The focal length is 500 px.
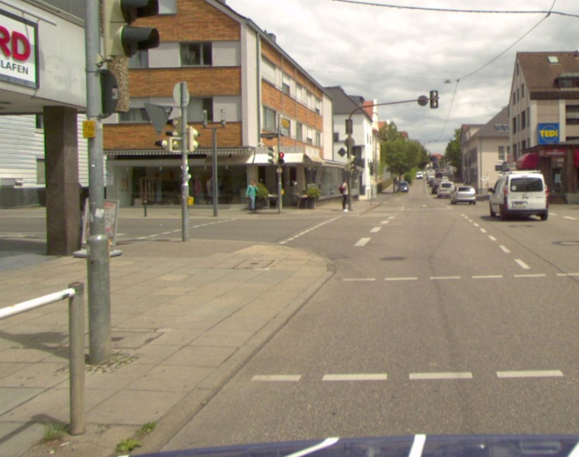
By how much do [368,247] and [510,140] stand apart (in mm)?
59844

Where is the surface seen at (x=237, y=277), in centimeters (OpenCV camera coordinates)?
(-75, 84, 927)

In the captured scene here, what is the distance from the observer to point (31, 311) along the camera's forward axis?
24.6 ft

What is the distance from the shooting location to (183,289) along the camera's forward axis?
8.59 metres

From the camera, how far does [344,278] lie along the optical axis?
9.04 m

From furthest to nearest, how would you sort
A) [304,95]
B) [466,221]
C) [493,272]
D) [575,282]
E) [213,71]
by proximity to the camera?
[304,95] > [213,71] > [466,221] > [493,272] > [575,282]

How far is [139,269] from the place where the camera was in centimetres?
1033

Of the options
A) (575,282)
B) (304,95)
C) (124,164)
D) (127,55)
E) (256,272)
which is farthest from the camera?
(304,95)

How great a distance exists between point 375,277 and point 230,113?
63.1ft

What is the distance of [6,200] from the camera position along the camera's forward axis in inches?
1173

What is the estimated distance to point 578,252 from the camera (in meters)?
9.83

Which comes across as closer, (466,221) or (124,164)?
(466,221)

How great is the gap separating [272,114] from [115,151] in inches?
338

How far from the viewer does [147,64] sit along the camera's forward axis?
14.9 ft

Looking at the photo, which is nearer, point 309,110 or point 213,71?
point 213,71

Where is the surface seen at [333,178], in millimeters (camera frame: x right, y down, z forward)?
(3953, -4076, 40674)

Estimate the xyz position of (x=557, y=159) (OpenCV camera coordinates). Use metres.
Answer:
(18.11, -4.54, 30.01)

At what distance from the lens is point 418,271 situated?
923cm

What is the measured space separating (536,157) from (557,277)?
89.2 ft

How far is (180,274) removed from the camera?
978cm

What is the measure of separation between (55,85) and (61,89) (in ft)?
0.54

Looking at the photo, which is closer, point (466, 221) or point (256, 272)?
point (256, 272)

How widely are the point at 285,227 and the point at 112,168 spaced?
14.3 meters
